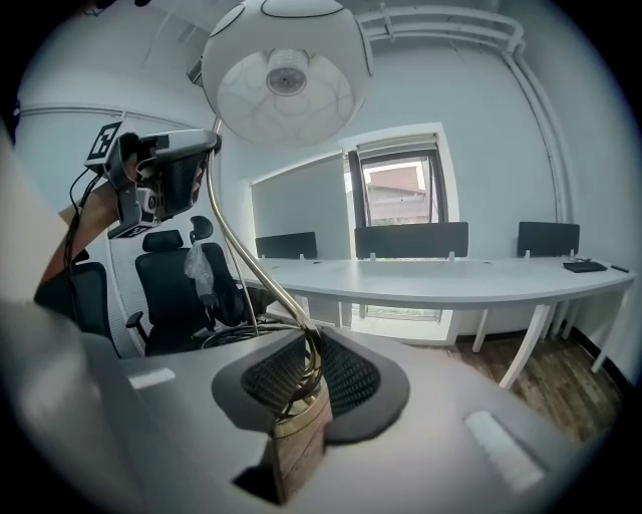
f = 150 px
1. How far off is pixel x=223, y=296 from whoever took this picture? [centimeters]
113.4 centimeters
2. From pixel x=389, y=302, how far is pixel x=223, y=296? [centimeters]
125.8 centimeters
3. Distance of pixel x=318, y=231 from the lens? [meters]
1.552 meters
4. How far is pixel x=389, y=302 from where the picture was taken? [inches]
21.8 inches
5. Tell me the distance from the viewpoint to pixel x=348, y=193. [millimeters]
1406 millimeters
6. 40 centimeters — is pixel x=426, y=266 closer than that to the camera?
no
